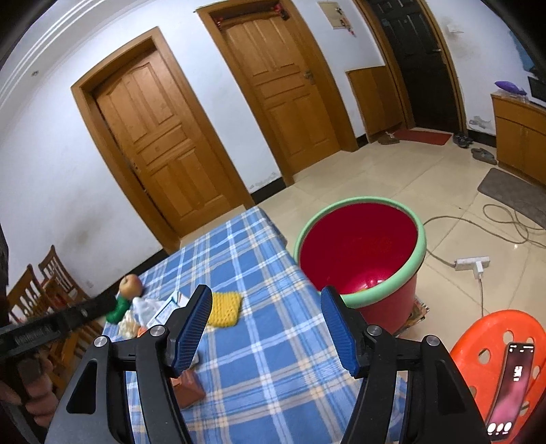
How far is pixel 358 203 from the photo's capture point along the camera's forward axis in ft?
1.363

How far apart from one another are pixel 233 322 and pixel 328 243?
0.276 meters

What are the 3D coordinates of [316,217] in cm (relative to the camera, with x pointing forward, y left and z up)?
(43.4, -10.0, 3.5)

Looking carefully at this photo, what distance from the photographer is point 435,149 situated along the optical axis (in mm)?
1425

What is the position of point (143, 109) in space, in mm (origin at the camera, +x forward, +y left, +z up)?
(1491, 1196, 1183)

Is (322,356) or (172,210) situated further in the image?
(172,210)

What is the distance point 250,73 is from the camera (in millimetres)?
1625

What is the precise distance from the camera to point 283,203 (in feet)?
5.912

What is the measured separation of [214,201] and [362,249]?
1.829 metres

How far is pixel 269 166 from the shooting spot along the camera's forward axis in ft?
6.262

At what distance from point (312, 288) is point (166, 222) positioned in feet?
6.980

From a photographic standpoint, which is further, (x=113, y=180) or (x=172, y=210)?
(x=172, y=210)

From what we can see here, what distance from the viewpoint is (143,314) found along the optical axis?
1.009 feet

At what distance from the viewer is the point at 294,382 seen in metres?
0.184

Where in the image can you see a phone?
[512, 386]

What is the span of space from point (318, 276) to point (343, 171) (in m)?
1.605

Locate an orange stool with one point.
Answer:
(491, 324)

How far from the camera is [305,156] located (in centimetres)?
218.3
